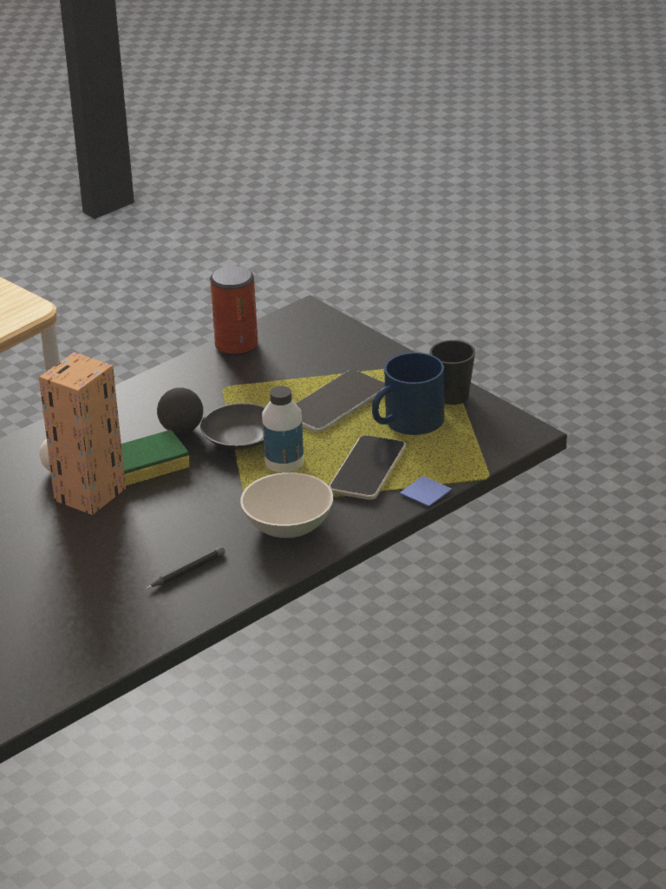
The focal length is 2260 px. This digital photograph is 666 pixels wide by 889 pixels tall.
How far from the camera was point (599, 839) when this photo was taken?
3562mm

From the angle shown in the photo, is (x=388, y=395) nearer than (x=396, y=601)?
Yes

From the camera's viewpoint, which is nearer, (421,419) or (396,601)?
(421,419)

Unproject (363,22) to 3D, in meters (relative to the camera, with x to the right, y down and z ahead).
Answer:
(0.086, -1.175, 6.295)

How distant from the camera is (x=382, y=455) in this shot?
10.387ft

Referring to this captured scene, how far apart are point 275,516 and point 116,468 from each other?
0.232m

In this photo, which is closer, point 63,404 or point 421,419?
point 63,404

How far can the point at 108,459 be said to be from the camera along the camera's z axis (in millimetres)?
3082

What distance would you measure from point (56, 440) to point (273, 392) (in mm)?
304

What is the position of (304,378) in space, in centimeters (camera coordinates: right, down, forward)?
(-4.2, -9.9, 336.0)

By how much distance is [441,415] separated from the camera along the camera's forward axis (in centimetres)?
323.1

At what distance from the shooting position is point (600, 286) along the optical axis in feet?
16.455

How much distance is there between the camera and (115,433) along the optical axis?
121.19 inches

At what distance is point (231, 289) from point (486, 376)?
1.444 meters

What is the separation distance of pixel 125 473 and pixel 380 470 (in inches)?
13.90

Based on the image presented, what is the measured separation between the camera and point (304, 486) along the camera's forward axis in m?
3.076

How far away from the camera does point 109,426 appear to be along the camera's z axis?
10.044ft
